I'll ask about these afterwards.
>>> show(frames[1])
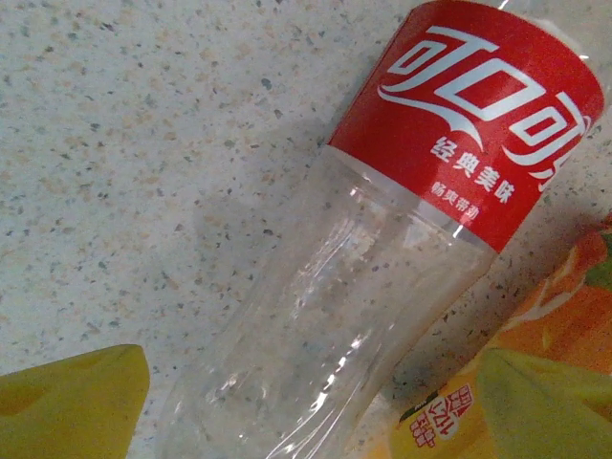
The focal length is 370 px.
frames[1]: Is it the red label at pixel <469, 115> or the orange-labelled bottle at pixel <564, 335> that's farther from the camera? The orange-labelled bottle is farther.
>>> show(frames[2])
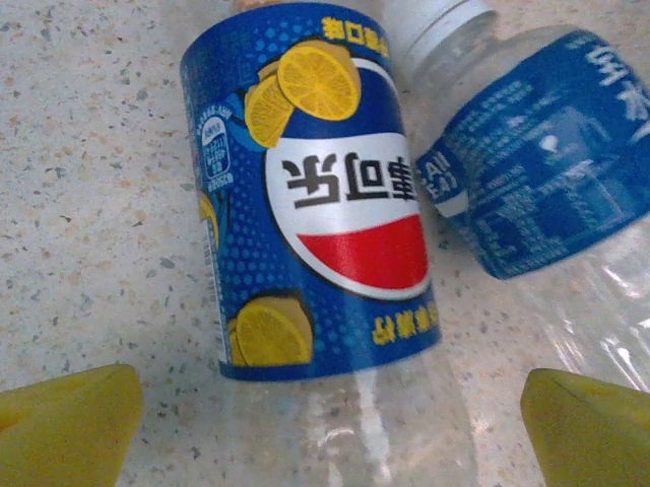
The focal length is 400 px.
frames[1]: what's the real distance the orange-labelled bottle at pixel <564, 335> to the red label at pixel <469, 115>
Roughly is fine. About 8 cm apart.
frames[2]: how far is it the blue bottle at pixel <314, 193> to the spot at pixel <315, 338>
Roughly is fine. 3 cm
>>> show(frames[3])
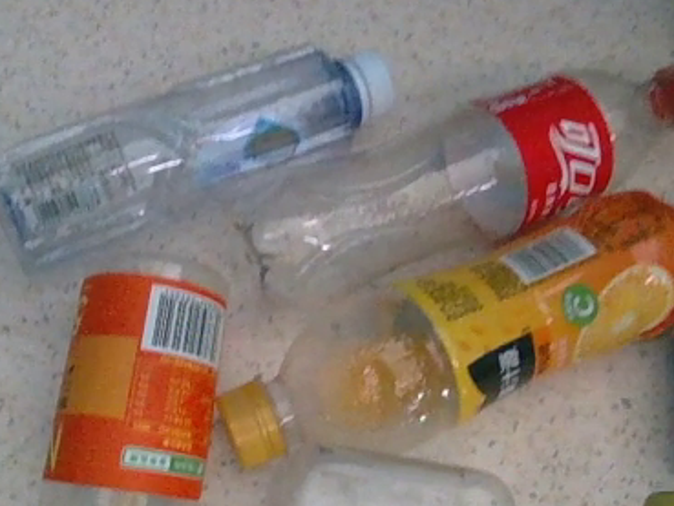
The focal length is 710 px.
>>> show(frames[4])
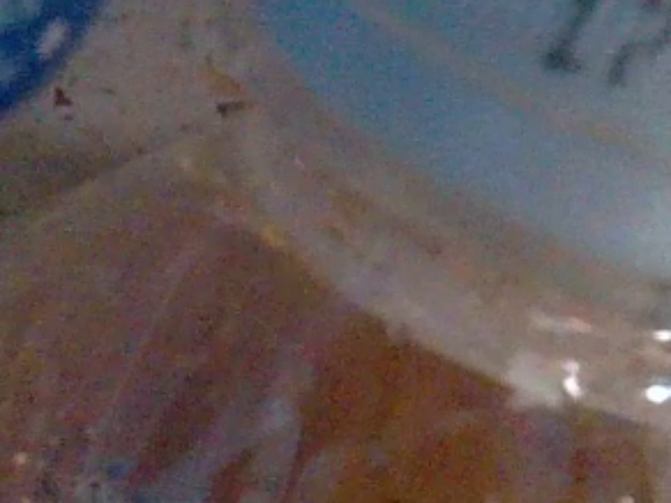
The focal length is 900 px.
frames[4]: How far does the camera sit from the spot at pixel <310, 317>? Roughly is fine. 7 cm.
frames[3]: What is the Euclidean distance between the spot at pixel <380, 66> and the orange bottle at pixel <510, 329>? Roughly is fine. roughly 13 cm
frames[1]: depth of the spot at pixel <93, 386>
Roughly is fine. Approximately 7 cm.
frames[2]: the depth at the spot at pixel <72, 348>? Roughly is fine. Roughly 12 cm from the viewpoint.
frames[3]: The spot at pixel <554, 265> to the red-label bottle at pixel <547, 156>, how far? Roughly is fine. ~5 cm
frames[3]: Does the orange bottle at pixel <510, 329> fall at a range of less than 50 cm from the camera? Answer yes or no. yes
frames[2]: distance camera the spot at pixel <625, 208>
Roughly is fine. Approximately 9 cm.
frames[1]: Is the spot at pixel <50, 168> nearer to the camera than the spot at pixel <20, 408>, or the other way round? Pretty sure it's the spot at pixel <20, 408>.
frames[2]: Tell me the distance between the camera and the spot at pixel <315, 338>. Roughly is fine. That's 8 cm.
